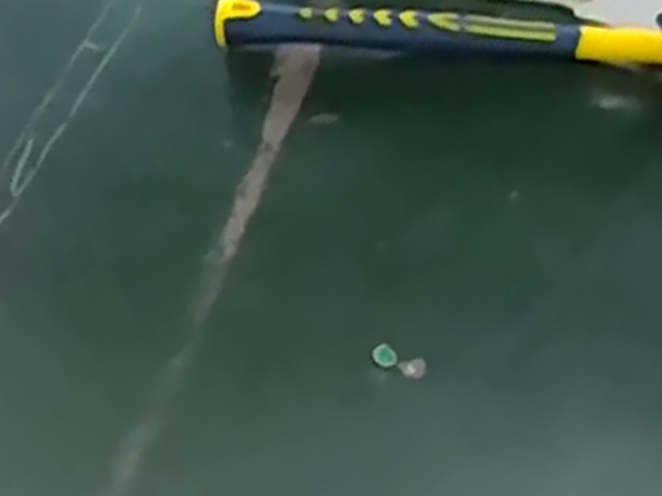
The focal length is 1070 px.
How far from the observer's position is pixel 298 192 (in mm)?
484

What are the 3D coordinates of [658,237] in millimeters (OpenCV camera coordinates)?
(143, -4, 465)

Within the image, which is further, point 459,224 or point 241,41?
point 241,41

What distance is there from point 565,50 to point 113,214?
0.230 meters

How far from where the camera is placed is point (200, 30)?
0.549 meters

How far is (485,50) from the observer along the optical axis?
52.3cm

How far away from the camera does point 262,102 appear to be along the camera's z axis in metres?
0.523

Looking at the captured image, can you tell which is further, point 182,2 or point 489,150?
point 182,2

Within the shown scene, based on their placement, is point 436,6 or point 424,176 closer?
point 424,176

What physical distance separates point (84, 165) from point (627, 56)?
10.42 inches

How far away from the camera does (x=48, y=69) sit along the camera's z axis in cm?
53.4

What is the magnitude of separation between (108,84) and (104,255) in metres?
0.105

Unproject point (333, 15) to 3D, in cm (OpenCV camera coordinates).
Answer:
(0.1, -11.3, 52.8)

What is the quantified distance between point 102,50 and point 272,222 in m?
0.144

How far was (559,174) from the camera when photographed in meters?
0.480

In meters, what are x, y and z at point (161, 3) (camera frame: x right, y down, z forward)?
(-0.089, -0.127, 0.566)

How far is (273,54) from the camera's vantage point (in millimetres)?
542

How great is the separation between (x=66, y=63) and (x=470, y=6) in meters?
0.203

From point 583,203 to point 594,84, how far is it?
0.079 metres

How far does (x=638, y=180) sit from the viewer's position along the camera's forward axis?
1.556 feet

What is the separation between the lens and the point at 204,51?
1.782 ft
